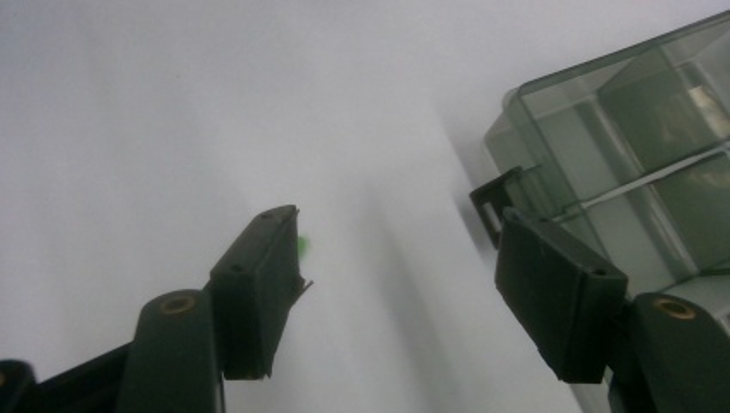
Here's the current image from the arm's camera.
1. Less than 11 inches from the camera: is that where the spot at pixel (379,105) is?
yes
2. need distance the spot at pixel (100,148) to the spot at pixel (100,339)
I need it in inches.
approximately 3.2 inches
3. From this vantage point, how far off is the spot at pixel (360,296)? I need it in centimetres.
approximately 15.6 centimetres
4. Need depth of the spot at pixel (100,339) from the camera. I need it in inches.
approximately 5.8 inches
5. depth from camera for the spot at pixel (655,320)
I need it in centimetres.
approximately 6.2 centimetres
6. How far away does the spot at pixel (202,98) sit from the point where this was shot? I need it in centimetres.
approximately 17.3 centimetres
